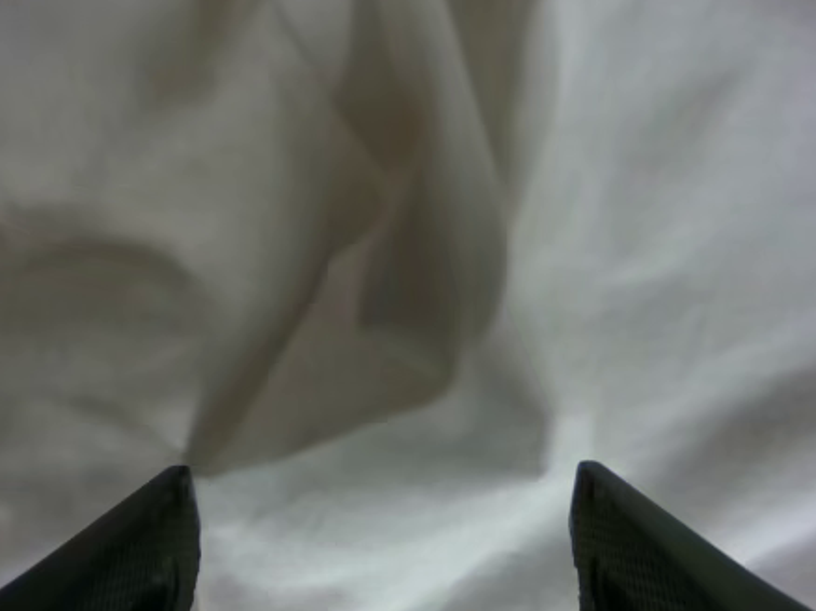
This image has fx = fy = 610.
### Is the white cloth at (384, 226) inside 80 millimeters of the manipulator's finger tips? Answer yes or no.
Yes.

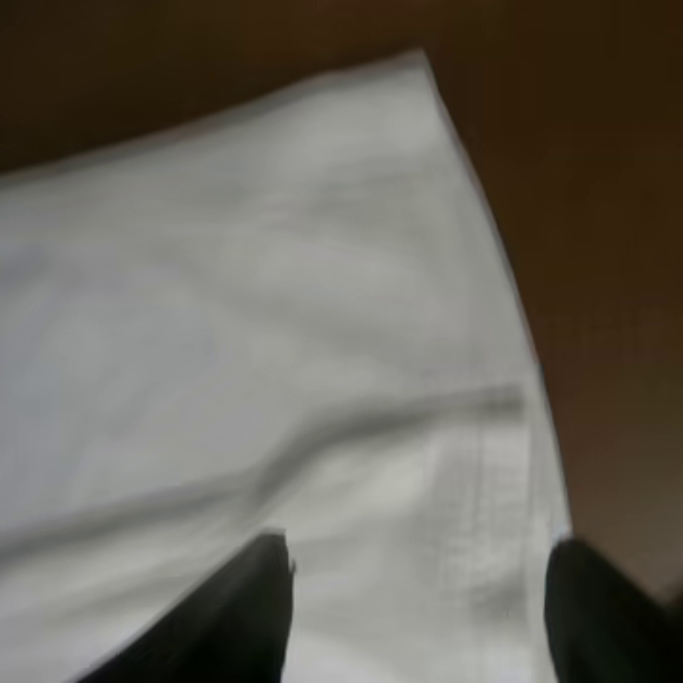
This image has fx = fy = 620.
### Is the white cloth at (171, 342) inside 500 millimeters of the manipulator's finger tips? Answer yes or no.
Yes.

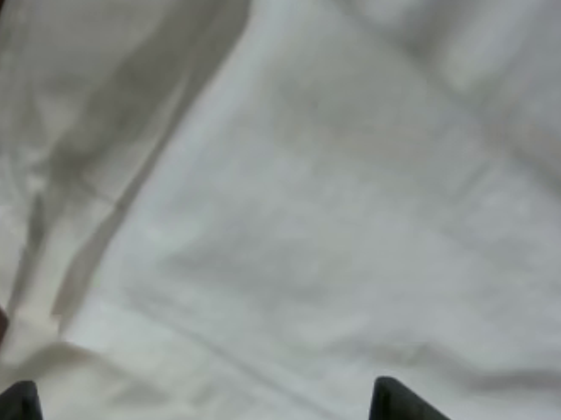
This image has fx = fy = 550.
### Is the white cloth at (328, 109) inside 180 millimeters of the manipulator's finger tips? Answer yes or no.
Yes.

